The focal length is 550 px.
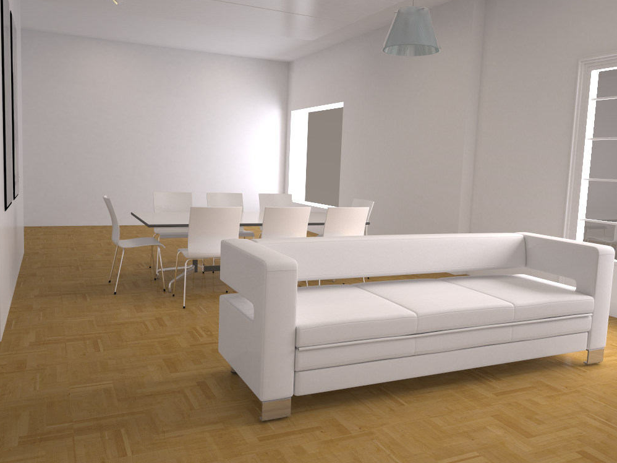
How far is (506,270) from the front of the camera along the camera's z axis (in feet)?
21.3

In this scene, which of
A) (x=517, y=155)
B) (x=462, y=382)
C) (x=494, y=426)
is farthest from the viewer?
(x=517, y=155)

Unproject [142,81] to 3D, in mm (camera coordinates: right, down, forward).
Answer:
(-3215, -2904, 10577)

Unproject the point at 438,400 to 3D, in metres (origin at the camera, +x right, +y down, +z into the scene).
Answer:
(0.75, 0.99, 3.21)

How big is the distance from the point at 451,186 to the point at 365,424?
4755mm

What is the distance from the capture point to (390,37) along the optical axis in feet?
13.7

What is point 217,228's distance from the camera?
4.99 meters

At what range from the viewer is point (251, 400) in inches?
122

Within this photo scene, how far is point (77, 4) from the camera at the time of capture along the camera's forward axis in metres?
7.26

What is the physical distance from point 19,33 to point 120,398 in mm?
5617

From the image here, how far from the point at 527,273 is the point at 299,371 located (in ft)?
13.7

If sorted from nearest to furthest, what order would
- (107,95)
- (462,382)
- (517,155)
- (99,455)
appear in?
(99,455) → (462,382) → (517,155) → (107,95)

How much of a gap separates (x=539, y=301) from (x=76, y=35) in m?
9.49

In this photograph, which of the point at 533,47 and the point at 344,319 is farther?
the point at 533,47

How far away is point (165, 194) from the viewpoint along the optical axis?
675 cm

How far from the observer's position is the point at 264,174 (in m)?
11.9

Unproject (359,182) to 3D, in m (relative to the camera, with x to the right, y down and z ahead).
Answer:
(0.86, -0.82, 9.18)

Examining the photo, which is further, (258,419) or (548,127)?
(548,127)

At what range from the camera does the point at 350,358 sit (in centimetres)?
300

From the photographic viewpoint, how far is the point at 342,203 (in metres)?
9.72

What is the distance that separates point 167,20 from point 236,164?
3.60 meters

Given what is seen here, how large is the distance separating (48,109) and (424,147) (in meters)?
6.86

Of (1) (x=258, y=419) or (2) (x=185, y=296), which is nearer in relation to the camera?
(1) (x=258, y=419)
